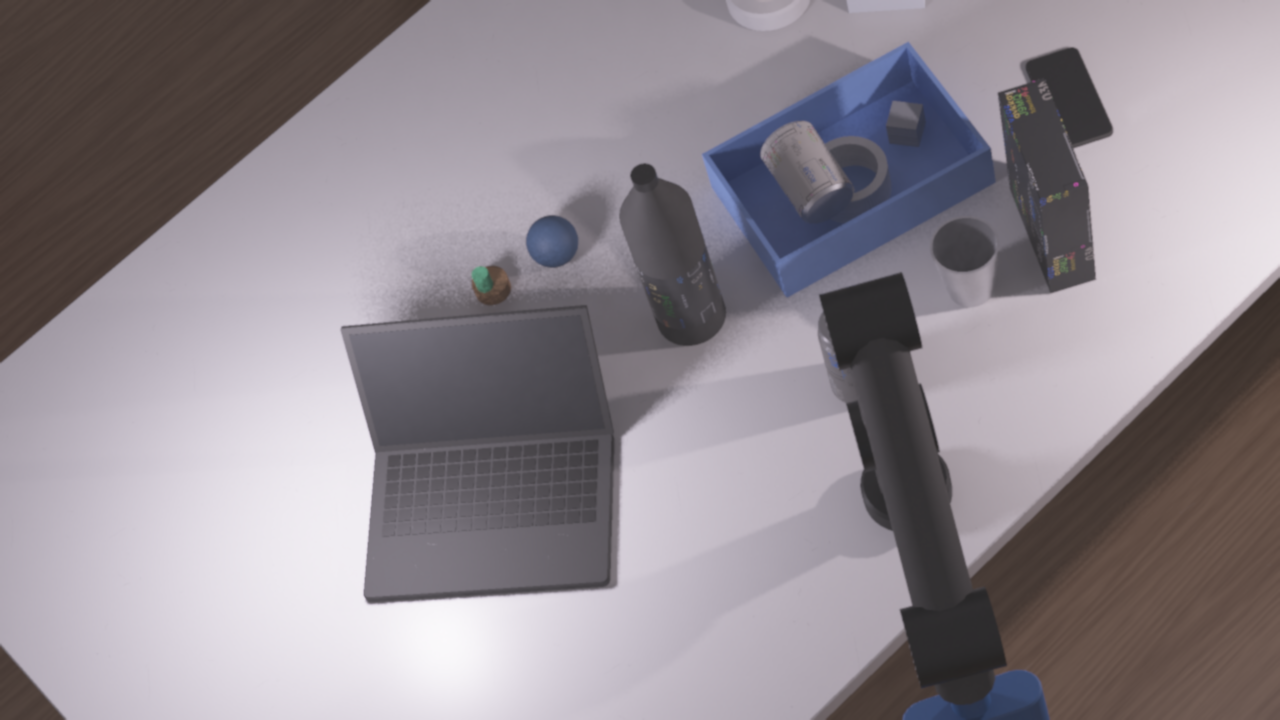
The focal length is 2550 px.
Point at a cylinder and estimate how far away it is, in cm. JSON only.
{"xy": [482, 279], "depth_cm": 319.6}
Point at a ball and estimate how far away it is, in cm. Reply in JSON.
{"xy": [552, 241], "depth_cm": 319.3}
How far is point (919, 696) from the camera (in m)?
3.748
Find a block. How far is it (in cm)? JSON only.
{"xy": [905, 124], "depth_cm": 320.1}
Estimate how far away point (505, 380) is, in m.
3.061
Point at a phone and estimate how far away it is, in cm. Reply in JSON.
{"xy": [1073, 95], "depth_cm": 321.5}
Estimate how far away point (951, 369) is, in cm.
305.9
